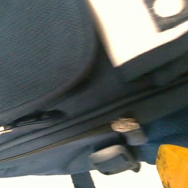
tool-frame move to the bag located at (x=31, y=34) (mm; use signs: + is left and up and forward)	+28, +40, +79
